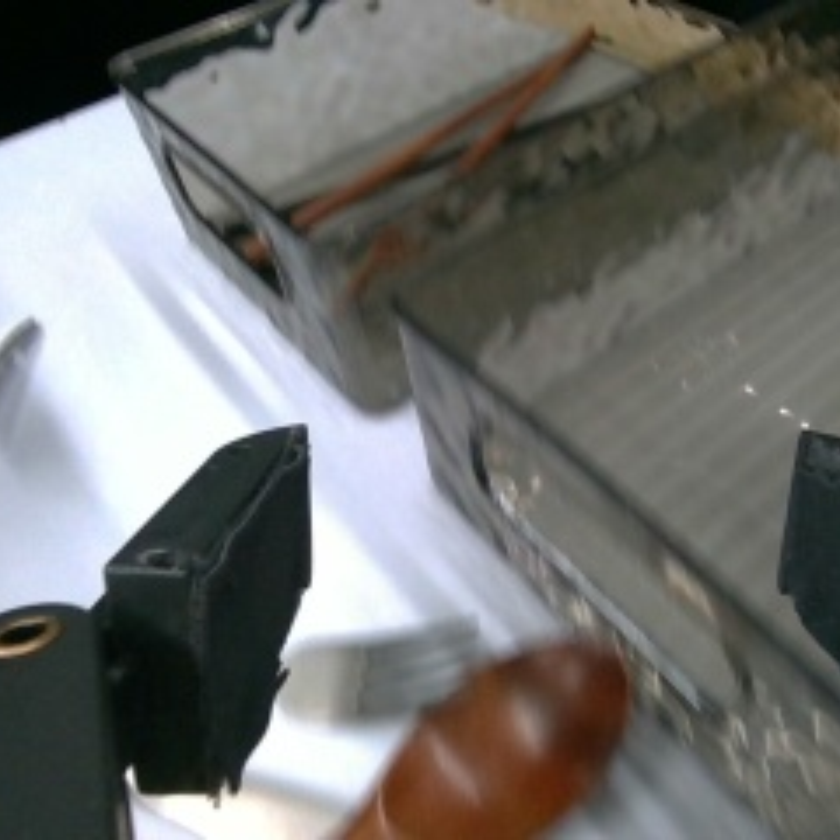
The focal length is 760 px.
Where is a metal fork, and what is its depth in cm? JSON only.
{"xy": [376, 673], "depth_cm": 20.1}
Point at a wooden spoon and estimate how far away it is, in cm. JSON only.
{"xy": [502, 761], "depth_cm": 17.3}
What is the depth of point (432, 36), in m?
0.36
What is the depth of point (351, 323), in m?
0.23
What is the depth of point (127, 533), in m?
0.24
